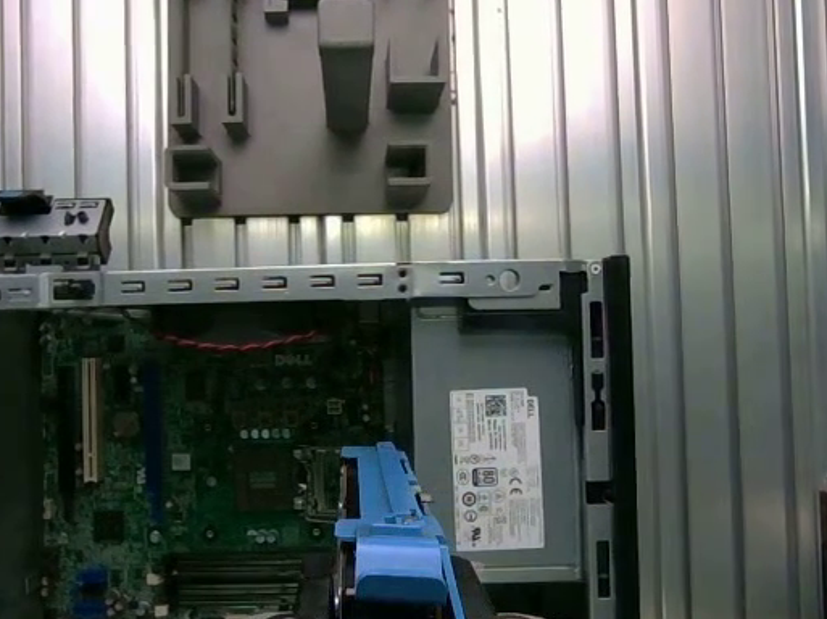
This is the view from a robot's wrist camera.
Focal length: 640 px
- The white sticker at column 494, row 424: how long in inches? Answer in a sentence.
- The real-world length of the white sticker at column 494, row 424 comes to approximately 3.0 in.
